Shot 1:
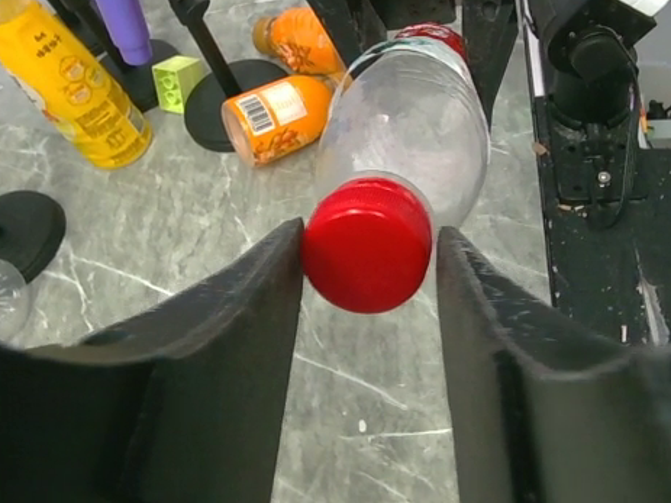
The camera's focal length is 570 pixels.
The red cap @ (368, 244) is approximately three centimetres in width.
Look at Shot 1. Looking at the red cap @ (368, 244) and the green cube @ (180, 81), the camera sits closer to the red cap.
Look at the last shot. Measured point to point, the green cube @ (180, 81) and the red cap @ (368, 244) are fifty centimetres apart.
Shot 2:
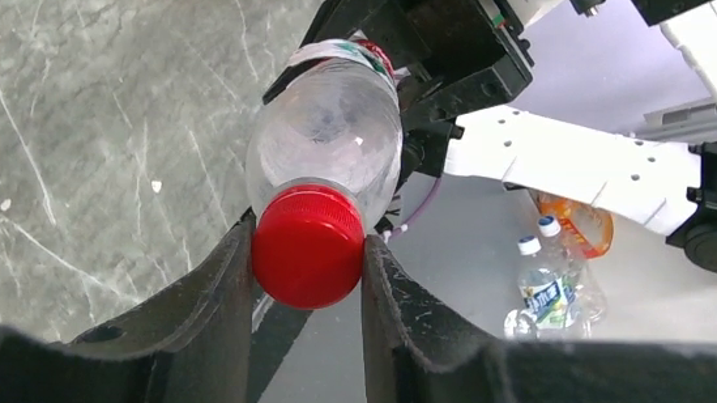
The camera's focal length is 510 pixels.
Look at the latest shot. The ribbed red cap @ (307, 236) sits thirteen centimetres from the camera.
